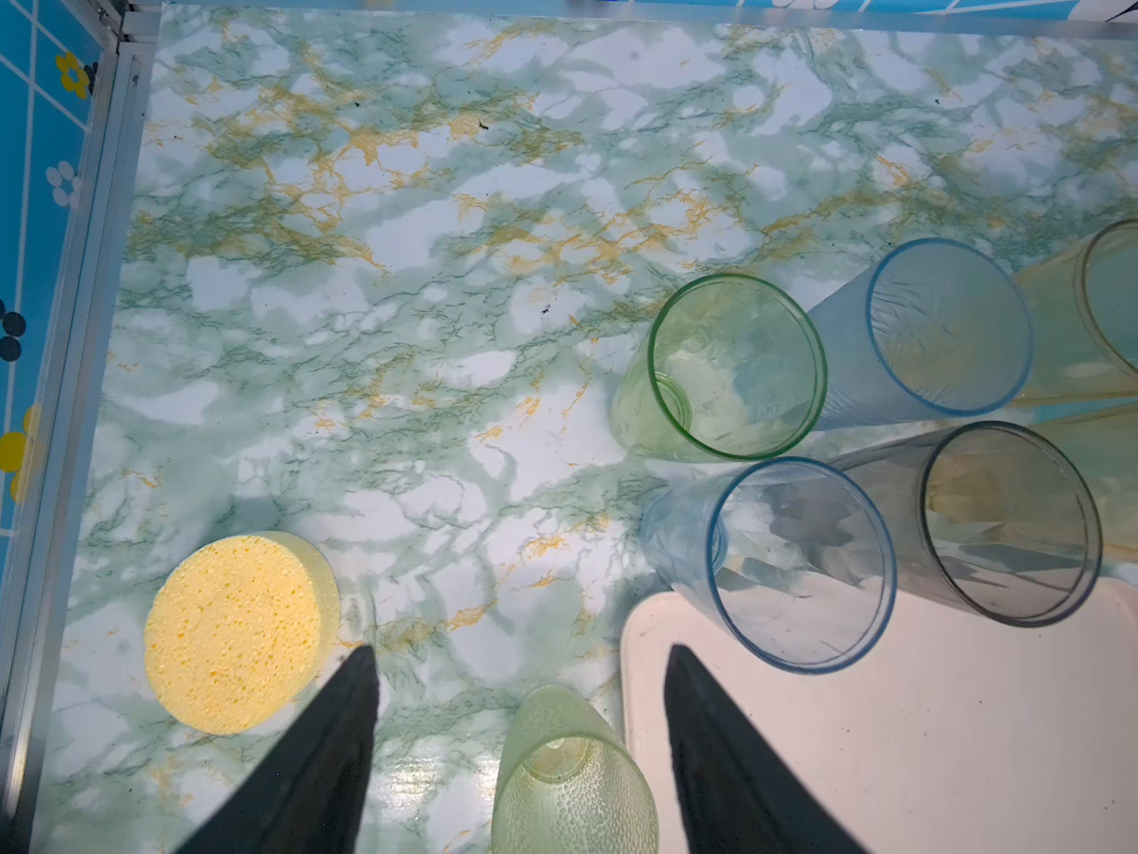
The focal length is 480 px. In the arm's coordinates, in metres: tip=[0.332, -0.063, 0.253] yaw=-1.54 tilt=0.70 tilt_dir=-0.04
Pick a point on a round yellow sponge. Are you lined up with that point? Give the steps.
Round yellow sponge: at (240, 630)
Spot straight below the gripper: (493, 561)
Error right in the picture ~ -0.151 m
Error up in the picture ~ -0.031 m
Picture right, in the arm's axes = (cos(yaw), sin(yaw)) = (cos(-1.54), sin(-1.54)) = (0.031, -1.000)
Picture up, in the arm's axes = (-sin(yaw), cos(yaw)) = (1.000, 0.031)
Move = error right * picture right + error up * picture up = -0.151 * (0.031, -1.000) + (-0.031) * (1.000, 0.031) = (-0.036, 0.150) m
Goal = tip + move = (0.332, -0.063) + (-0.036, 0.150) = (0.296, 0.087) m
Distance to move = sqrt((-0.036)**2 + 0.150**2) = 0.154 m
Lined up (within 0.02 m)? 0.154 >= 0.02, so no
